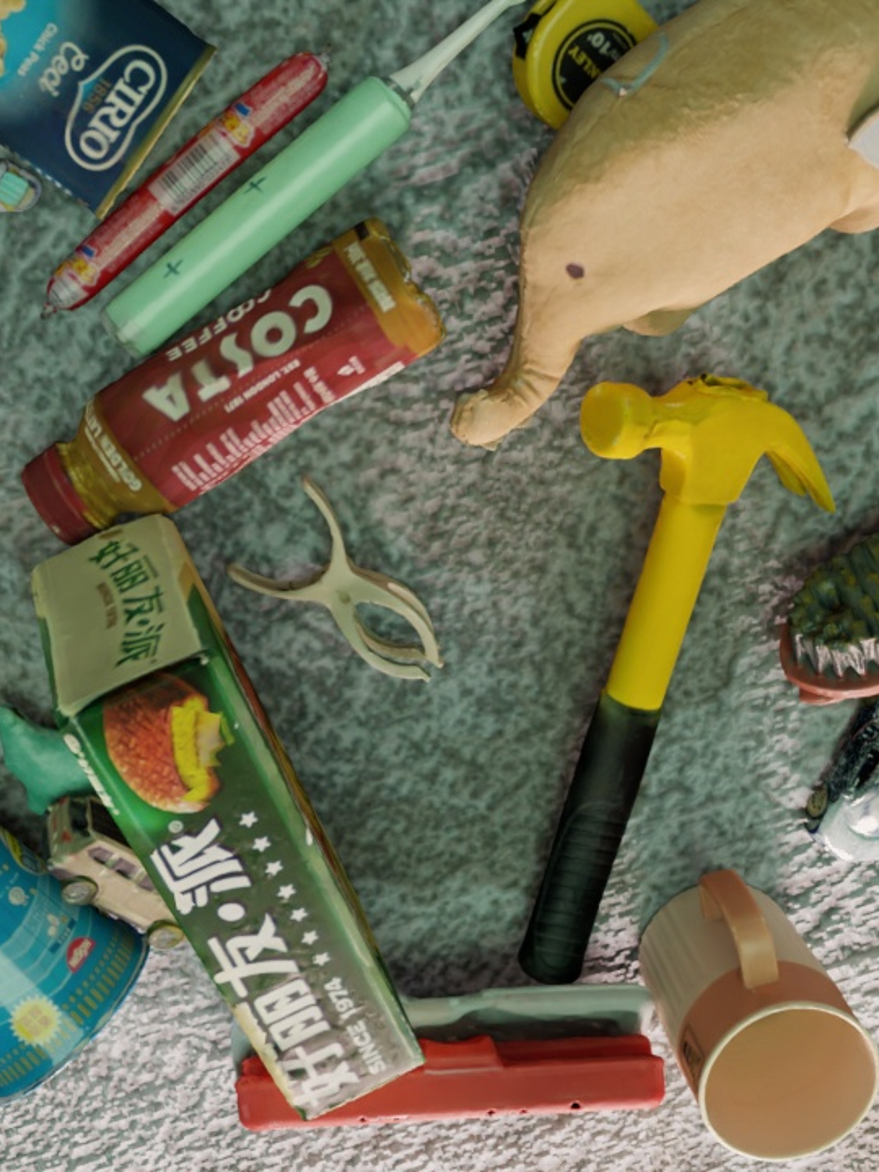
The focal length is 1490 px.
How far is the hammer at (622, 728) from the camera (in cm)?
66.1
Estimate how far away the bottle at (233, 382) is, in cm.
59.5
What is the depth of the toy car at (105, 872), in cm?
65.6
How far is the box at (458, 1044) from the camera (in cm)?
71.6
